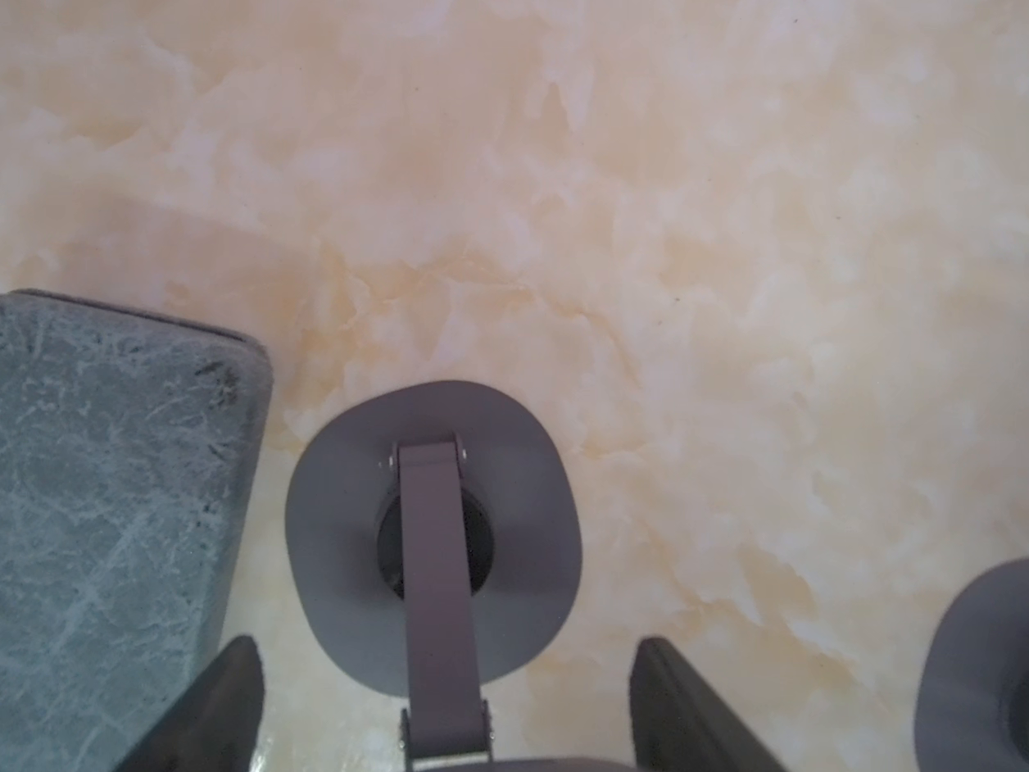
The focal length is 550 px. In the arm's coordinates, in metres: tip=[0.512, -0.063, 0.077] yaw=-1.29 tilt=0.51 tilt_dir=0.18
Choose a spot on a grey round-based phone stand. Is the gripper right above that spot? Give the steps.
Grey round-based phone stand: pixel (342, 493)
Where the gripper would land: (436, 550)
Error right in the image ≈ -0.027 m
Error up in the image ≈ 0.015 m
Image right, in the arm's axes = (cos(yaw), sin(yaw)) = (cos(-1.29), sin(-1.29)) = (0.277, -0.961)
Image up, in the arm's axes = (-sin(yaw), cos(yaw)) = (0.961, 0.277)
Move = error right × image right + error up × image up = -0.027 × (0.277, -0.961) + 0.015 × (0.961, 0.277) = (0.007, 0.030) m
Goal = tip + move = (0.512, -0.063) + (0.007, 0.030) = (0.519, -0.033) m
Length of the move = √(0.007² + 0.030²) = 0.031 m
Lined up (within 0.02 m)? 0.031 ≥ 0.02, so no
